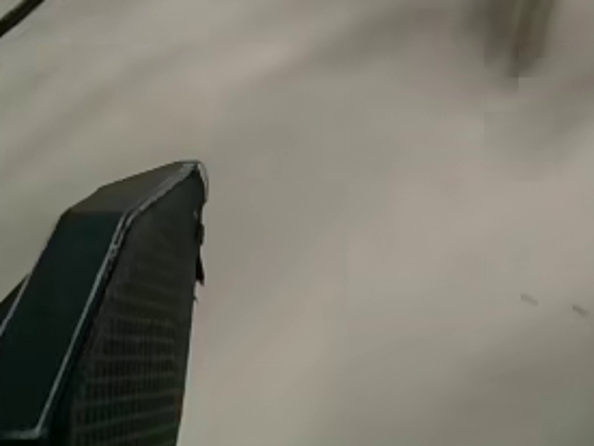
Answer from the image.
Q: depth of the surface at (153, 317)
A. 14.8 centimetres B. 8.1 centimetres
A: B
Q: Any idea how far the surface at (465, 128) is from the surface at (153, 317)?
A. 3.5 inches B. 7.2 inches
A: B
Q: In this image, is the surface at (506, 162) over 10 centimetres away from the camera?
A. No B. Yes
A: B
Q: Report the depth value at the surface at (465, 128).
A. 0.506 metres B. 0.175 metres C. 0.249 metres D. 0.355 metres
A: C
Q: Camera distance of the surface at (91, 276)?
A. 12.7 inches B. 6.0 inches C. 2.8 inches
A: C
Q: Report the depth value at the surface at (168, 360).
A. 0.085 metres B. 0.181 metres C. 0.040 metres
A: A
